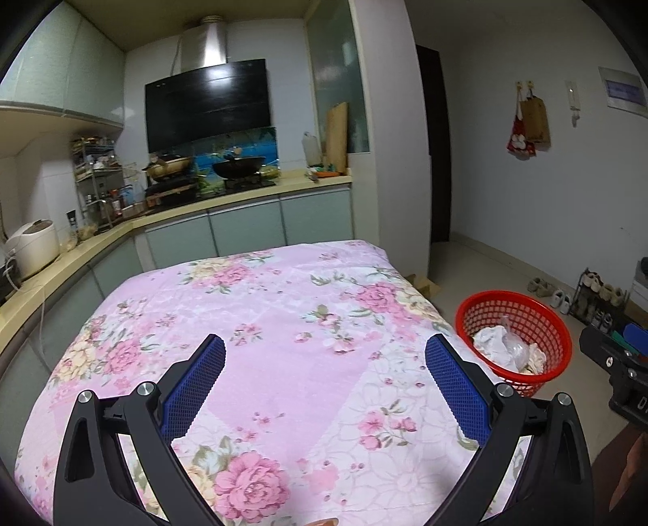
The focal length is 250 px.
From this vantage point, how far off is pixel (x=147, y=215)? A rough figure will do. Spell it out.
forty-one inches
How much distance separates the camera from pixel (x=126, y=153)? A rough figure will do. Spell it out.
forty-seven inches
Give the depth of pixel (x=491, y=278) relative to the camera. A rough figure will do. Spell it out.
sixty-three inches
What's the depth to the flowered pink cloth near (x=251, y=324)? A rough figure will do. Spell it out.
thirteen inches
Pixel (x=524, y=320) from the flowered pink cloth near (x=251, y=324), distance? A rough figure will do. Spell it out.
eighteen inches
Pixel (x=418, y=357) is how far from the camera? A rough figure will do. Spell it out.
ten inches
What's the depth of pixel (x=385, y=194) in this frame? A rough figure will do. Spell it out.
forty-two inches
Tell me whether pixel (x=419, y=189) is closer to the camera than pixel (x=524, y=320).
no
